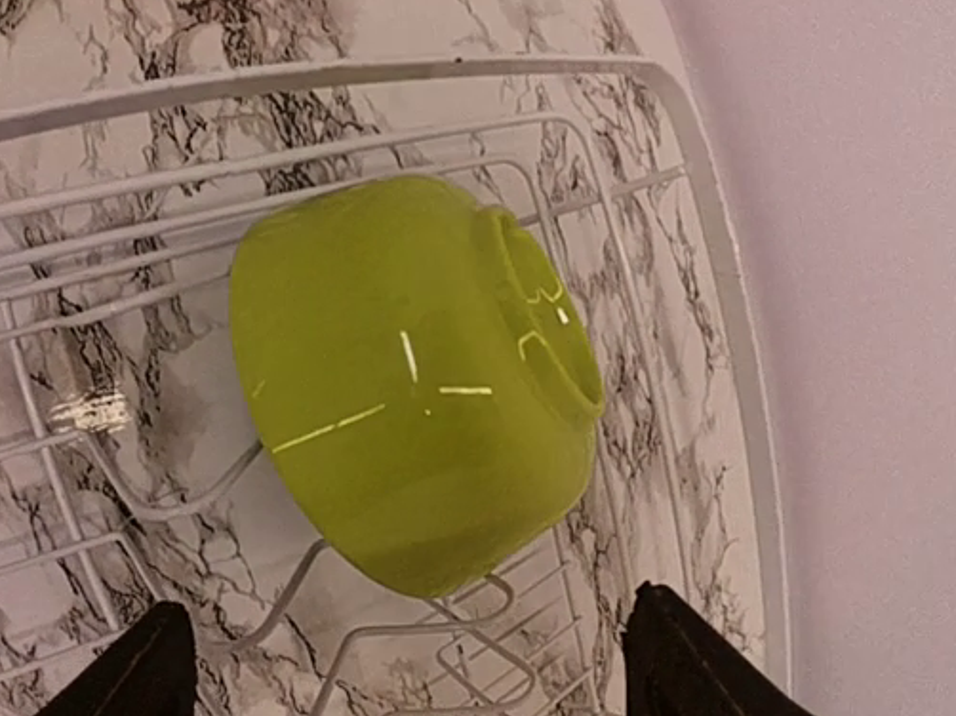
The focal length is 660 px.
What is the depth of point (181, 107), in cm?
21.6
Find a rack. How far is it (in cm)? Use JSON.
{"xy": [526, 699], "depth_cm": 26.8}
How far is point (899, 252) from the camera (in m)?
0.330
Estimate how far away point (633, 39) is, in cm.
37.0
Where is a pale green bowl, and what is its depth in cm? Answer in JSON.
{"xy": [418, 366], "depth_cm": 12.5}
